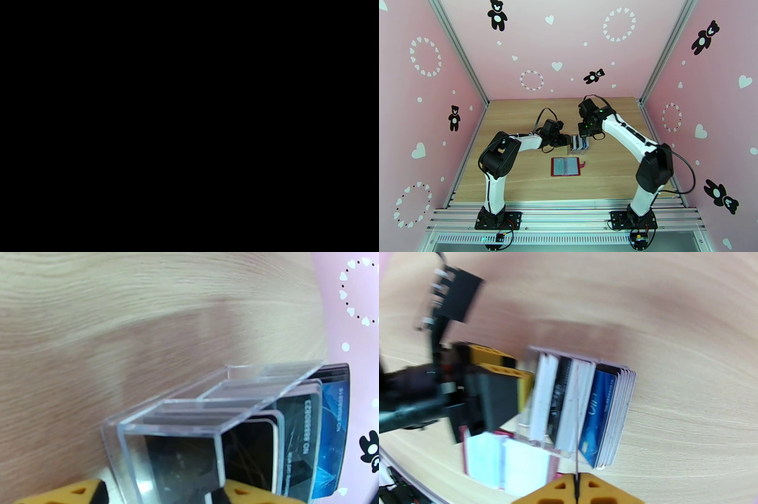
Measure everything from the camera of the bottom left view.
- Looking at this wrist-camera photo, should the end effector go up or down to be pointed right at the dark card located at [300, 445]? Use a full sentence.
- To face the dark card located at [300, 445] head-on, the arm should shift in its camera frame up.
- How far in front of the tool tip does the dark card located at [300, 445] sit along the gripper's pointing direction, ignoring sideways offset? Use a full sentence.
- The axial distance from the jaws to the dark card located at [300, 445] is 0.007 m.
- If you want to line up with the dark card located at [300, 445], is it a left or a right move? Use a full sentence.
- In this image, the dark card located at [300, 445] sits on the gripper's right.
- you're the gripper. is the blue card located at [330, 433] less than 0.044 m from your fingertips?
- no
